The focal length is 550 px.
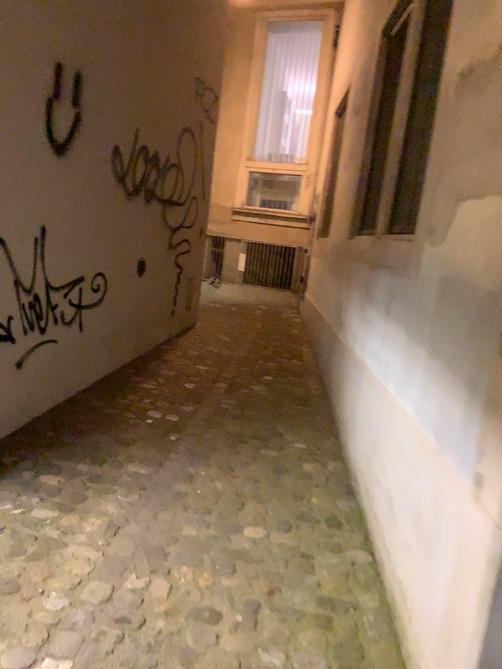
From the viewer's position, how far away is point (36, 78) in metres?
2.41

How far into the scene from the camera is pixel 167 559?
6.32ft

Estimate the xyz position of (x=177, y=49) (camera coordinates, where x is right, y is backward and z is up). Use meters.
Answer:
(-0.49, -3.77, 1.89)

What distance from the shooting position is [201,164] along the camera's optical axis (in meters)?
4.57

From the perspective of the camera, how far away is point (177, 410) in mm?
3215

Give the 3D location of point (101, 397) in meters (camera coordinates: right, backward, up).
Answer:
(-0.86, -3.23, -0.41)

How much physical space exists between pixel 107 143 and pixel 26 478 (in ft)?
5.98

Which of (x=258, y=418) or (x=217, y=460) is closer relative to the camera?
(x=217, y=460)

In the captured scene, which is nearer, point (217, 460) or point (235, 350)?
point (217, 460)

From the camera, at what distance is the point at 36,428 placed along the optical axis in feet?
9.03

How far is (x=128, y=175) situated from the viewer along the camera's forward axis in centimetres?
338

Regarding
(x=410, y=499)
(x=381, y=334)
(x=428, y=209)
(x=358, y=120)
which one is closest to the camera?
(x=410, y=499)

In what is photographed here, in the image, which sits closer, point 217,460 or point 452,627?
point 452,627

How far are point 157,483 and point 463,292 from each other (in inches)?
59.3

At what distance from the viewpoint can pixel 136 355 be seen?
3965 millimetres

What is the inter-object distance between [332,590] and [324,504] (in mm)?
545

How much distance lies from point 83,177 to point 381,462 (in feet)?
6.71

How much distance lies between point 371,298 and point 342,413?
738 millimetres

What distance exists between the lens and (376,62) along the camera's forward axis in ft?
13.1

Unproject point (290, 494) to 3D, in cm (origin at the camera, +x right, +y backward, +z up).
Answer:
(18, -245, -74)

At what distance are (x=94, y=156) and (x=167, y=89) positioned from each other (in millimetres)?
1055

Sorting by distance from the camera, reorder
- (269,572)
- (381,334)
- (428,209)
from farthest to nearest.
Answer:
(381,334), (428,209), (269,572)

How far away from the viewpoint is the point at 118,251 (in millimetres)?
3420
